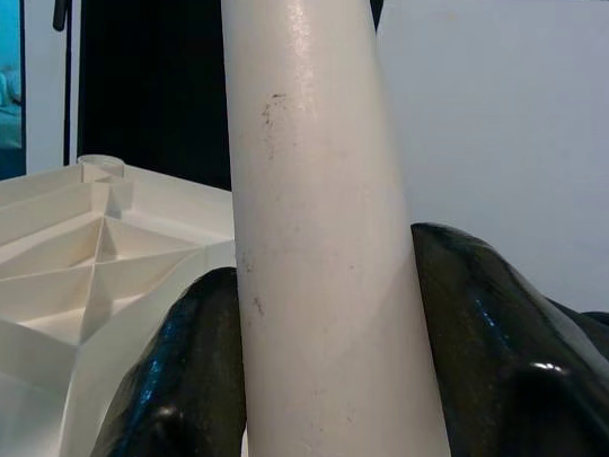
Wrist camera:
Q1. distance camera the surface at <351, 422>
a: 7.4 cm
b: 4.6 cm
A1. a

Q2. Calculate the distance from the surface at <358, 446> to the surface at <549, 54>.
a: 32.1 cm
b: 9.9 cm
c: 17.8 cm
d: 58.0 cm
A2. d

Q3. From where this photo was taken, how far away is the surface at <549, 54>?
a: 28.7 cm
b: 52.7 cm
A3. b

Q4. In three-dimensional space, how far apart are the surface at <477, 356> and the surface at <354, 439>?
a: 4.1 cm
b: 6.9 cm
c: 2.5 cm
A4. c

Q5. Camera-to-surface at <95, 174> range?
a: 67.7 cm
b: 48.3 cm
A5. b

